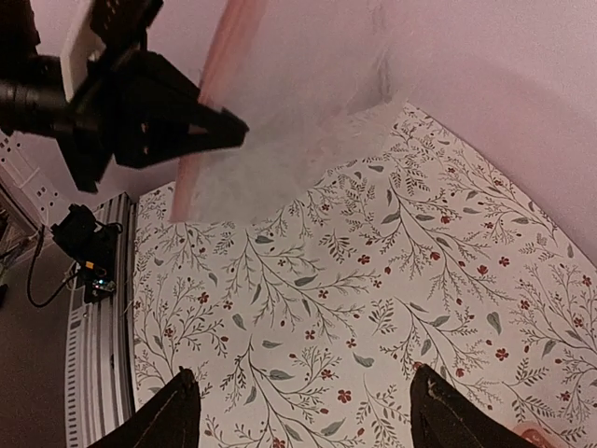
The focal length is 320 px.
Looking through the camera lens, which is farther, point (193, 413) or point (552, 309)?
point (552, 309)

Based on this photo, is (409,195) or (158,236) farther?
(158,236)

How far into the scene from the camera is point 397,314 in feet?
1.269

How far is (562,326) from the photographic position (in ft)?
1.007

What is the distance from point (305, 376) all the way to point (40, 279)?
0.661m

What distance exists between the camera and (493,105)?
472 mm

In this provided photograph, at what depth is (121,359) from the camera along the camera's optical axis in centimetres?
41.0

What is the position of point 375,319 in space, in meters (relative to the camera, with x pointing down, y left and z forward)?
(0.126, -0.097, 0.388)

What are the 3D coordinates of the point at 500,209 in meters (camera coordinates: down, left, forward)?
(-0.020, -0.335, 0.458)

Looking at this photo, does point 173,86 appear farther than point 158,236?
No

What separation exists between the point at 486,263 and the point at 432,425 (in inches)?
15.71

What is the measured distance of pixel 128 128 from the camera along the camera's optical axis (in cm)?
17.1

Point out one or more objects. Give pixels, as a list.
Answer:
- bag (279, 148)

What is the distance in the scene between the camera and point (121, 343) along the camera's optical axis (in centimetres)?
43.0

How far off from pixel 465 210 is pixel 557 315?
0.227 metres

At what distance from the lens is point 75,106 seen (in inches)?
5.17

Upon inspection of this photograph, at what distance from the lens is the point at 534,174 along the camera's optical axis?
0.441 metres

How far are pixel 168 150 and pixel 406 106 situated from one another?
679mm
